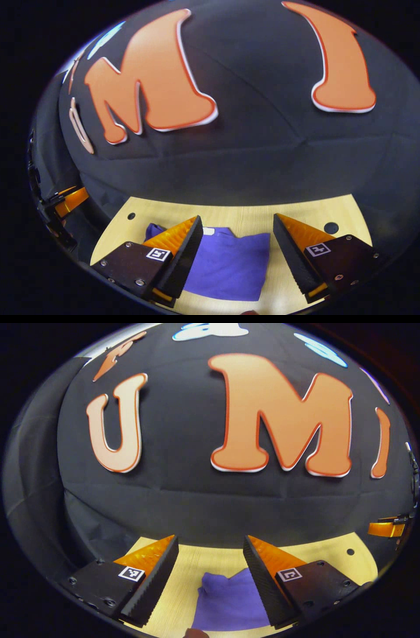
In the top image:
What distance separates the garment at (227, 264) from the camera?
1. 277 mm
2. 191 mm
1.
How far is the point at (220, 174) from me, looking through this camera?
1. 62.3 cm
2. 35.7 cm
2.
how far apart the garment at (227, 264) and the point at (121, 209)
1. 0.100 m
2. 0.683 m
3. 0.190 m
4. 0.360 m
2.
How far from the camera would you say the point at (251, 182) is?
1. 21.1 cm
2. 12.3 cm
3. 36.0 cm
3.
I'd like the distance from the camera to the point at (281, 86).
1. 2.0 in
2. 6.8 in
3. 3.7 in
2.
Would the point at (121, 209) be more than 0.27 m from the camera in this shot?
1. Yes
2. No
1.
